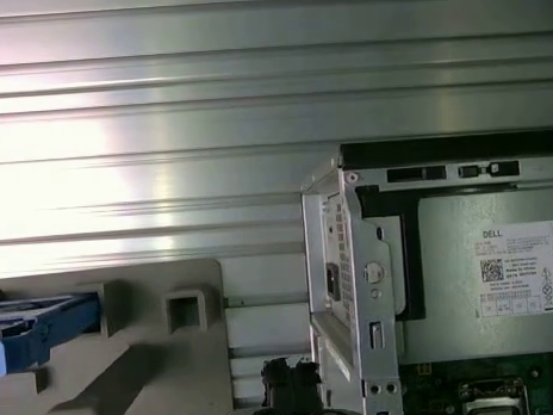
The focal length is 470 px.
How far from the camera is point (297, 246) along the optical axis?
1.231ft

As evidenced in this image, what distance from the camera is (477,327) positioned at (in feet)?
0.720

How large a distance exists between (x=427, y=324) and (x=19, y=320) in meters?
0.204

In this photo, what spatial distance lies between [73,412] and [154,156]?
8.09 inches

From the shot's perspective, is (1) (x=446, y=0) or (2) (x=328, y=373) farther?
(1) (x=446, y=0)

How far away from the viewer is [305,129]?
380 millimetres

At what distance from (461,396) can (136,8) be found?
39.6cm

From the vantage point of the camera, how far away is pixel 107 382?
0.270 meters

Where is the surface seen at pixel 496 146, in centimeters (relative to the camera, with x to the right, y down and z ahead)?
(9.8, -2.7, 21.3)

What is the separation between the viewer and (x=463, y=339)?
21.9 cm

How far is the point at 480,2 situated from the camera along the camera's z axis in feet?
1.285

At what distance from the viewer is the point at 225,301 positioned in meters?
0.370

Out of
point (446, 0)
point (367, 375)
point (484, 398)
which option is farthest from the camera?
point (446, 0)

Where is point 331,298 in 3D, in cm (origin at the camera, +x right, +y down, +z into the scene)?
(4.0, 6.5, 34.0)

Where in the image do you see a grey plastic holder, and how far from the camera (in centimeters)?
(154,367), 35.9 centimeters

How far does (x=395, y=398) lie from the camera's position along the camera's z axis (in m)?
0.201

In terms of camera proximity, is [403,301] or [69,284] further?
[69,284]

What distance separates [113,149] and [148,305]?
12.7cm
